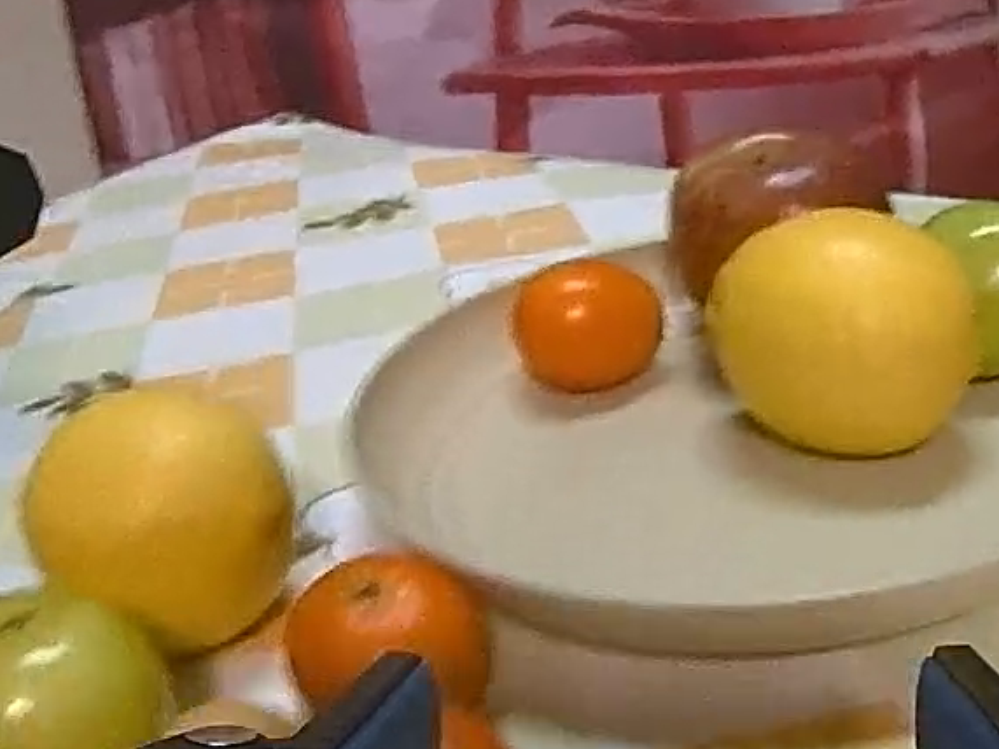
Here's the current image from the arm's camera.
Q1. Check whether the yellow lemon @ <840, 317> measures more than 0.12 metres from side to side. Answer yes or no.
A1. no

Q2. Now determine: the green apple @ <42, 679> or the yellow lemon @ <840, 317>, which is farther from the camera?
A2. yellow lemon

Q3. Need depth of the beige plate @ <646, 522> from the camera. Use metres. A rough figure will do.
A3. 0.30

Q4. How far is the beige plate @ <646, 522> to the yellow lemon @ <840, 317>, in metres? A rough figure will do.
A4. 0.06

